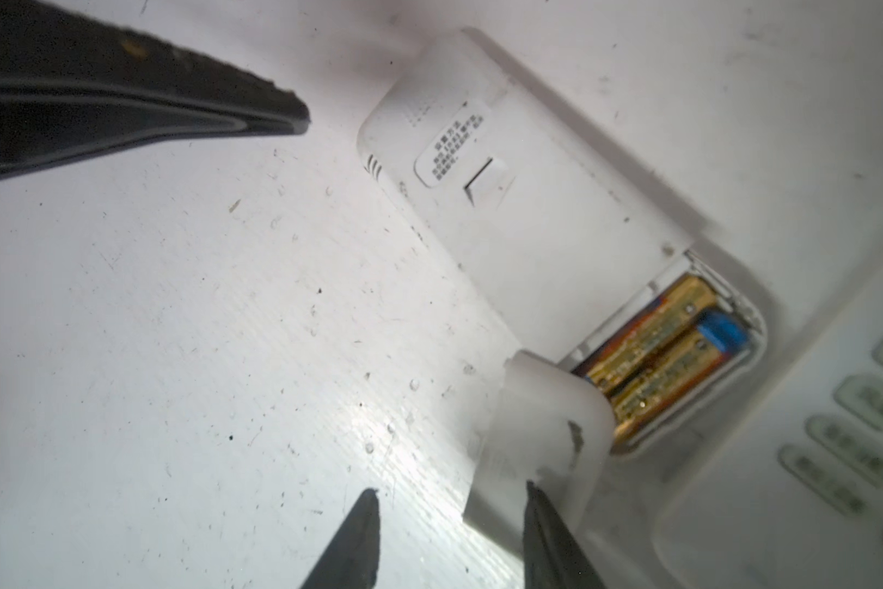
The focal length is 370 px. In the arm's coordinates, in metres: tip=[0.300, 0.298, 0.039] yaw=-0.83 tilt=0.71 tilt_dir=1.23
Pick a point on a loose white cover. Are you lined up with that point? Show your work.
Loose white cover: pixel (548, 429)
Spot straight below the gripper: (464, 491)
Gap right in the image ≈ 0.025 m
Gap up in the image ≈ 0.019 m
Image right, in the arm's axes = (cos(yaw), sin(yaw)) = (cos(-0.83), sin(-0.83)) = (0.675, -0.738)
Image up, in the arm's axes = (-sin(yaw), cos(yaw)) = (0.738, 0.675)
Move = gap right × image right + gap up × image up = 0.025 × (0.675, -0.738) + 0.019 × (0.738, 0.675) = (0.031, -0.006) m
Target = tip + move = (0.300, 0.298) + (0.031, -0.006) = (0.331, 0.292) m
Length of the move = √(0.031² + (-0.006)²) = 0.032 m
Lined up (within 0.02 m)? 0.032 ≥ 0.02, so no
